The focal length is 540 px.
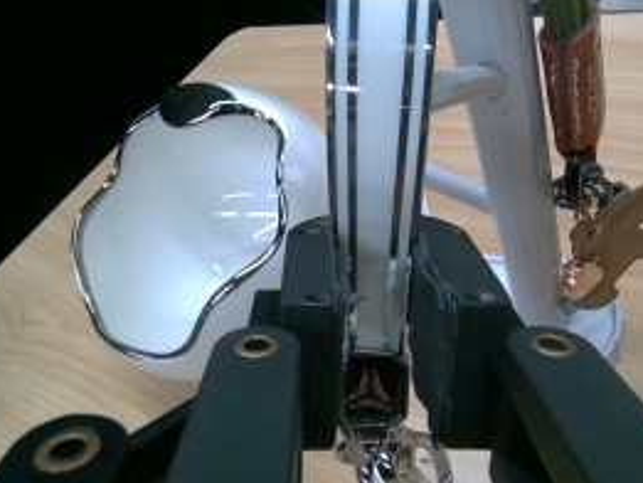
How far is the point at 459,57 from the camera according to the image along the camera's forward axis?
12.9cm

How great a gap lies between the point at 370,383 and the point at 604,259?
0.409 feet

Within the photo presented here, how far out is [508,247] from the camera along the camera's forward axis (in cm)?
17.9

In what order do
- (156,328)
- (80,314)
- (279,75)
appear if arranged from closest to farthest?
(156,328)
(80,314)
(279,75)

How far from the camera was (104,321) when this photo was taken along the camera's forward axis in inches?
9.47

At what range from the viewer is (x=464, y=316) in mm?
73

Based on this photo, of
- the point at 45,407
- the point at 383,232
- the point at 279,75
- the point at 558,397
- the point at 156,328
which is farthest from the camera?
the point at 279,75

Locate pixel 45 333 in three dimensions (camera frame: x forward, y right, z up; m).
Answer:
(0.363, -0.186, -0.062)

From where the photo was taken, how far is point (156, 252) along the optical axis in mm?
289

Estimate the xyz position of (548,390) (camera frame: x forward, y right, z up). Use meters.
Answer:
(0.061, 0.026, -0.017)

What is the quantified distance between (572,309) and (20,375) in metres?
0.327

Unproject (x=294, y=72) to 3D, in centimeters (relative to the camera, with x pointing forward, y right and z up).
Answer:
(45.8, -2.3, 14.5)

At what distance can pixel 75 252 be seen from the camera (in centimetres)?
25.3

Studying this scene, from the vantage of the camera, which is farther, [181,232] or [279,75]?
[279,75]

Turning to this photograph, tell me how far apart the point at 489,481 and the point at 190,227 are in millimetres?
190

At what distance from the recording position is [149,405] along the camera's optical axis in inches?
11.30

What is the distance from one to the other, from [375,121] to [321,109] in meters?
0.333

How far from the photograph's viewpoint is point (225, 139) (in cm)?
26.5

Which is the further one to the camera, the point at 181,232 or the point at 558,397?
the point at 181,232

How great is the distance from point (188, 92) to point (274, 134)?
0.047 meters

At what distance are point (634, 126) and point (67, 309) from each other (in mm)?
367

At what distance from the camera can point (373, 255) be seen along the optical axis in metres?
0.091

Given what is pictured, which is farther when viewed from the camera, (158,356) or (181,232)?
(181,232)
